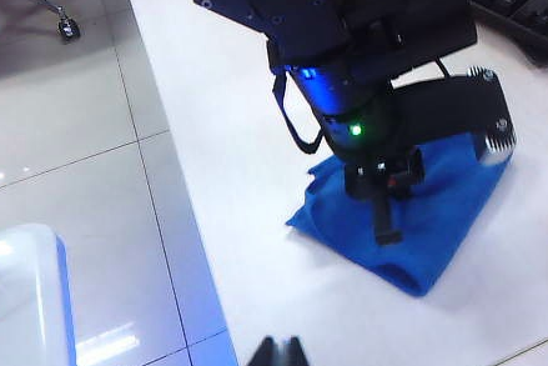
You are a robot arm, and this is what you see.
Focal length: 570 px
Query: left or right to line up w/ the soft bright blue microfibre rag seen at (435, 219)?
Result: right
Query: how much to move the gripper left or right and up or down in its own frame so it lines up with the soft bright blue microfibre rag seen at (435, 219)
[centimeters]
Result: right by 8.7 / down by 23.0
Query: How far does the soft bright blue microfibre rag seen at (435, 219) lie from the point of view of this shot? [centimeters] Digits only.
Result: 46.7
